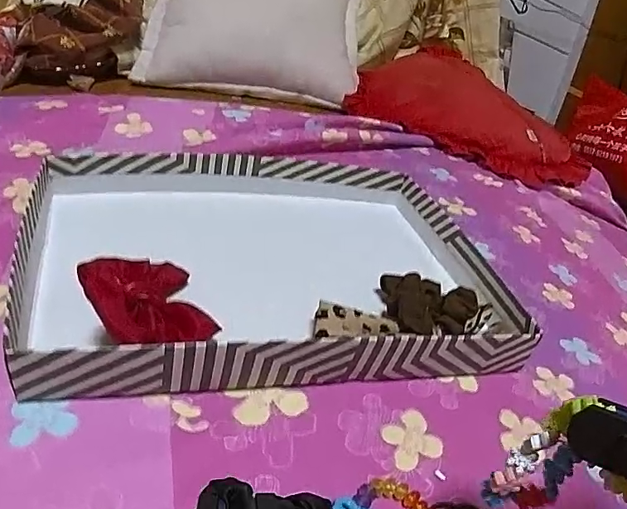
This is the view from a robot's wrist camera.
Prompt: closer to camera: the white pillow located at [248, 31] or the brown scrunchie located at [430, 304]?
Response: the brown scrunchie

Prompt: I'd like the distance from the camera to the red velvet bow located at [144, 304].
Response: about 26.6 centimetres

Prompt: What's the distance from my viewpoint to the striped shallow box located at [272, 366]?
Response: about 25.7 centimetres

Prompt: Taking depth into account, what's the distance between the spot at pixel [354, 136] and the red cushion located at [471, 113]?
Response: about 28.5 centimetres

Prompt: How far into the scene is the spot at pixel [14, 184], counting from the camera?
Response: about 39.7 centimetres

